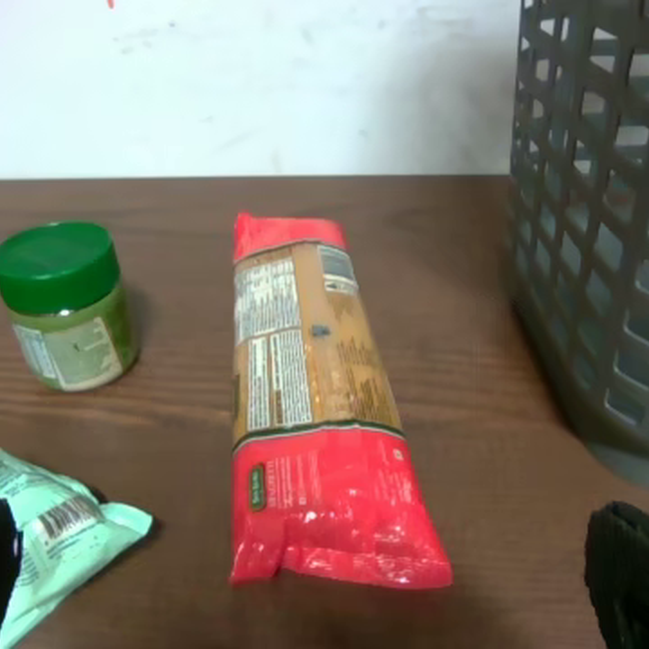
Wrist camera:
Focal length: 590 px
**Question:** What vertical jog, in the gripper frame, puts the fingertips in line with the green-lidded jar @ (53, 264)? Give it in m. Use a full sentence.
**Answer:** The TCP, moving up or down in the tool frame to center on the green-lidded jar @ (53, 264), needs to go 0.037 m down.

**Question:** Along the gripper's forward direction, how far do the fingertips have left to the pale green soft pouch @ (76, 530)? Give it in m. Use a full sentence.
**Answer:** Along the gripper's pointing direction, the pale green soft pouch @ (76, 530) lies ahead of the fingertips by 0.107 m.

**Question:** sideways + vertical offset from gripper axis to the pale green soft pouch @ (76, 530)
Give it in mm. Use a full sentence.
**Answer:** To center the pale green soft pouch @ (76, 530) on the tool axis, the gripper moves 91 mm left and 109 mm down.

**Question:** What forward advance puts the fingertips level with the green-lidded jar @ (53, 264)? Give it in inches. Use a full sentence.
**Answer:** The green-lidded jar @ (53, 264) lies ahead of the gripper tips, along the gripper axis, by 8.9 in.

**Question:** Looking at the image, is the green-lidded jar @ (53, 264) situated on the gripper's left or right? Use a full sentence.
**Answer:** Compared with the jaws, the green-lidded jar @ (53, 264) is off to the left.

